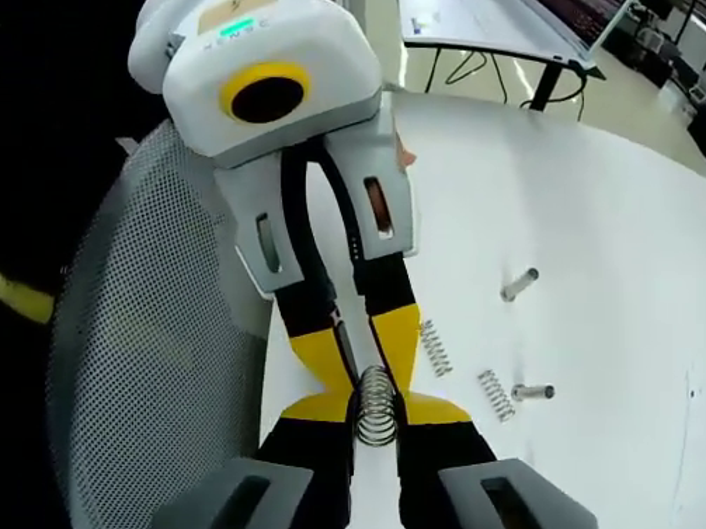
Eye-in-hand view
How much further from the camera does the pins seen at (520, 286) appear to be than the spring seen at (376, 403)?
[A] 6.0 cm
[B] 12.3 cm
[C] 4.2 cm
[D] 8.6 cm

[B] 12.3 cm

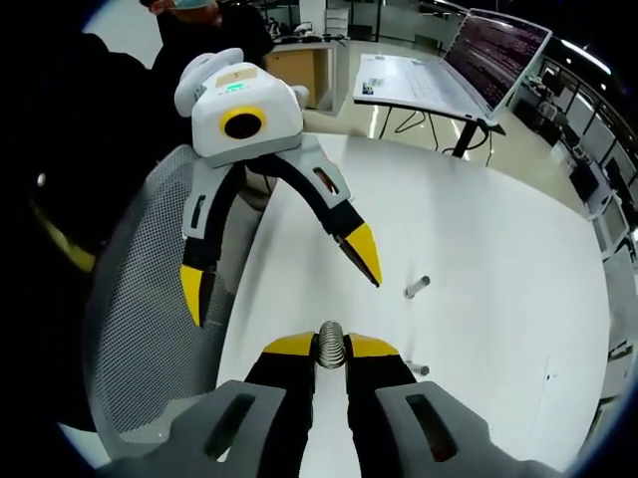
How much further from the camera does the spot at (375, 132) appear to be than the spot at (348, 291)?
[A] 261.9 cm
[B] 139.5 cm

[B] 139.5 cm

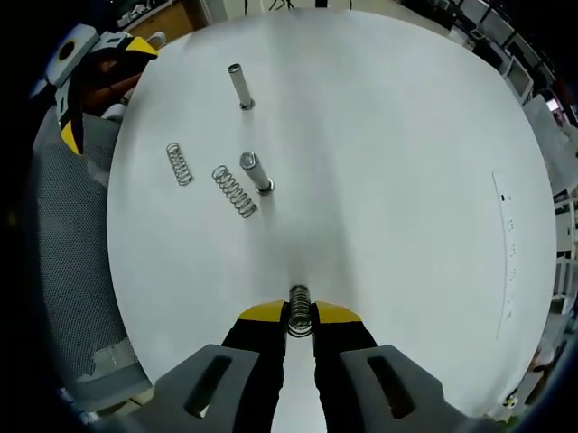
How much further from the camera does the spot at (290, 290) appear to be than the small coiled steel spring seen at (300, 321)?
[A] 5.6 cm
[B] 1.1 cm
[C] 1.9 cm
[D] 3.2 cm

[A] 5.6 cm

